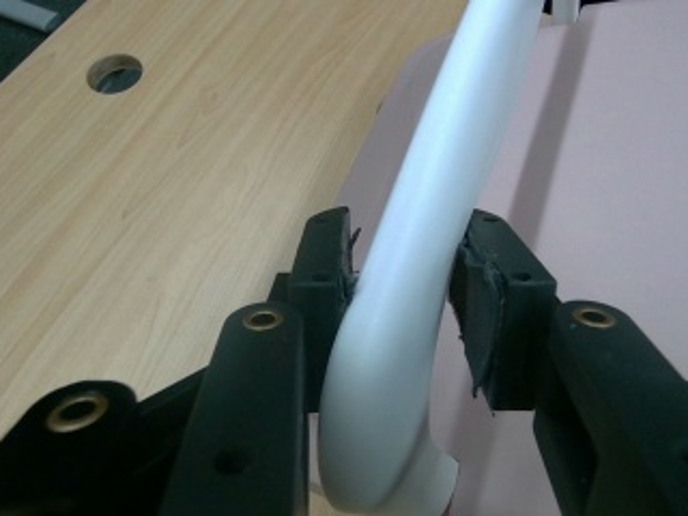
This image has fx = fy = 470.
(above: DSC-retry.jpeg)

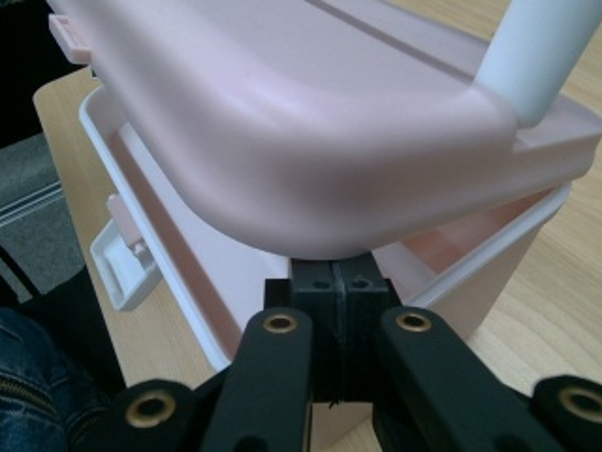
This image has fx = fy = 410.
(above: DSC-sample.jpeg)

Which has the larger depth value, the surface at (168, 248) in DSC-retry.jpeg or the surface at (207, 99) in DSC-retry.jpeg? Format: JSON {"value": "surface at (207, 99) in DSC-retry.jpeg"}
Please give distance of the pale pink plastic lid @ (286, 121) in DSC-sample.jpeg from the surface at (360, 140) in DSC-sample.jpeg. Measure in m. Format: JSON {"value_m": 0.014}
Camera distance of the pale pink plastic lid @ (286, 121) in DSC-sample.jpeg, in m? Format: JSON {"value_m": 0.075}
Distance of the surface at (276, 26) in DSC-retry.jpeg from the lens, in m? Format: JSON {"value_m": 0.462}
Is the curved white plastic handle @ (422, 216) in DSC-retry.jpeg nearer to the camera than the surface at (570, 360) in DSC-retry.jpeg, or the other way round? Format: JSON {"value": "surface at (570, 360) in DSC-retry.jpeg"}
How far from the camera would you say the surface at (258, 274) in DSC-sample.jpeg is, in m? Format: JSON {"value_m": 0.178}
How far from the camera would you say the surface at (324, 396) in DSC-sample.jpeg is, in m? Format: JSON {"value_m": 0.081}
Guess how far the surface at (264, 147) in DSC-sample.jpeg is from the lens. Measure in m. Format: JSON {"value_m": 0.077}
